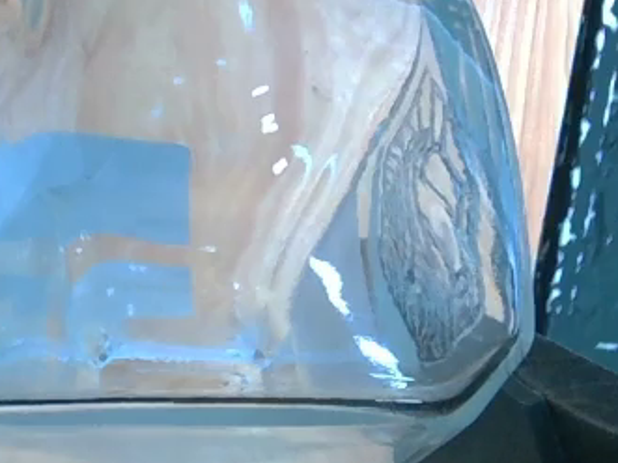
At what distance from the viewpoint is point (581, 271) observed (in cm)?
35.7

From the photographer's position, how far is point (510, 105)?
1.129 ft

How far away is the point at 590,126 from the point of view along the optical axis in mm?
352

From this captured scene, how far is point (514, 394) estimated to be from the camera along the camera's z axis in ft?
0.29

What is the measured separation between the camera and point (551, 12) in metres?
0.34

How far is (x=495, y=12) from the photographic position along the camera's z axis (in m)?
0.34

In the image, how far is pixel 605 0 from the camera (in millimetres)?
348

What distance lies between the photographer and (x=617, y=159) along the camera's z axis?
1.165 feet
